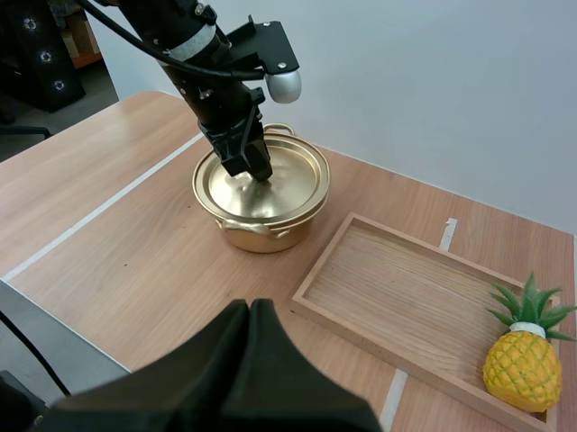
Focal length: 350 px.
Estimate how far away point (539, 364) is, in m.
0.296
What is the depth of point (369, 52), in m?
0.475
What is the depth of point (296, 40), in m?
0.517
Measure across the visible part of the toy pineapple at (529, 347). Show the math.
Real size ≈ 12.9 cm
Opposite edges: (524, 410), (535, 278)
Size in the image = sqrt((535 - 524)^2 + (410 - 278)^2) = 132 px
